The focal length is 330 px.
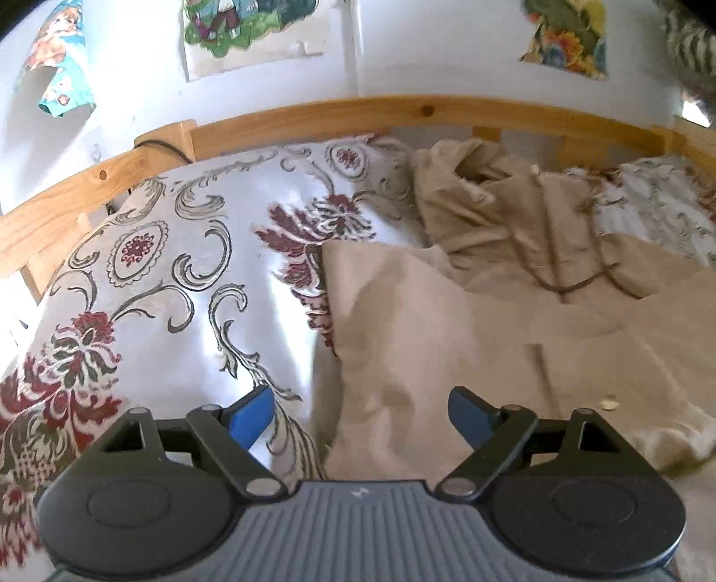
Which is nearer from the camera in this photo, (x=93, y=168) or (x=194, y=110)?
(x=93, y=168)

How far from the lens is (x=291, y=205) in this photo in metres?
0.327

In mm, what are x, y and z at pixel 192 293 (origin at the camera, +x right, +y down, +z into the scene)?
(-128, -14, 229)

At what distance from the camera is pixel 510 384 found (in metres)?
0.225

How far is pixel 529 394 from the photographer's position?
219mm

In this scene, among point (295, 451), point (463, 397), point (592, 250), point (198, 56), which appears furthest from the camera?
point (198, 56)

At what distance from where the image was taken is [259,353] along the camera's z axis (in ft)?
0.744

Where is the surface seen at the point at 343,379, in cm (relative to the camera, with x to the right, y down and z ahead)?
(-1.2, 4.7, 22.6)

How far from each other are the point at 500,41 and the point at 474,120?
0.199 m

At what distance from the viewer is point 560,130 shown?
18.15 inches

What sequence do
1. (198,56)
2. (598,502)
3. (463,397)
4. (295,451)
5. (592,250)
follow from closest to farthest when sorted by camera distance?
(598,502) < (463,397) < (295,451) < (592,250) < (198,56)

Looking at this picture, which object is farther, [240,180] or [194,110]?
[194,110]

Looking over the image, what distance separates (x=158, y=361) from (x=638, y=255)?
51.6cm

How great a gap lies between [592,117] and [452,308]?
0.541 metres

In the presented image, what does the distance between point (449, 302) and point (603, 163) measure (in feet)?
1.780

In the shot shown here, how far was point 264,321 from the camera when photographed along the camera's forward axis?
24.3 centimetres

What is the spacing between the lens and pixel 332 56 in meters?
0.438

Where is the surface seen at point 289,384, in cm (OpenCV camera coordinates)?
(-5.0, 5.0, 22.3)

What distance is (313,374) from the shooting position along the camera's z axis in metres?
0.238

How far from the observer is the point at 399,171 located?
44.6cm

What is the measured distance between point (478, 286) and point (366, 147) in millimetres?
268

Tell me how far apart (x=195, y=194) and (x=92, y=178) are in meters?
0.173

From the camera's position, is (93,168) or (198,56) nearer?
(93,168)
